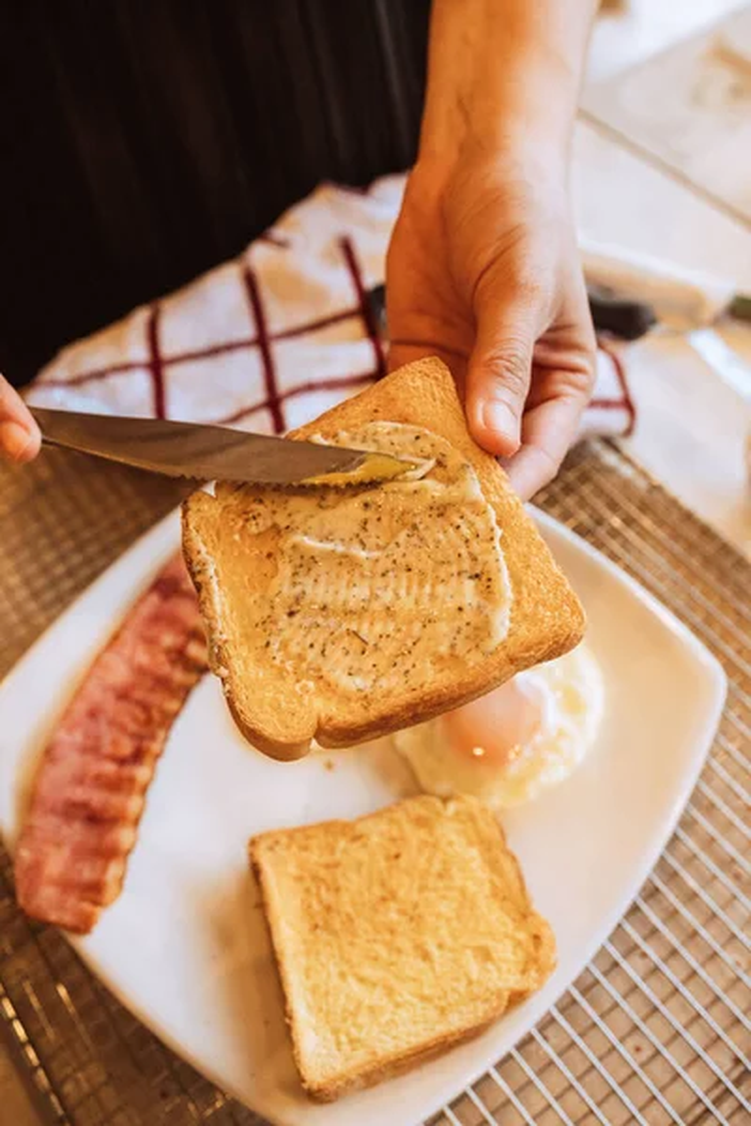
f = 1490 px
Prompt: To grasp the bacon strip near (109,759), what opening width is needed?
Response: The real width of the bacon strip near (109,759) is roughly 1.4 inches.

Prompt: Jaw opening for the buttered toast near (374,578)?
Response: Width-wise, the buttered toast near (374,578) comes in at 4.0 inches.

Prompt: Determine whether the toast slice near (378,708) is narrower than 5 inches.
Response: Yes.

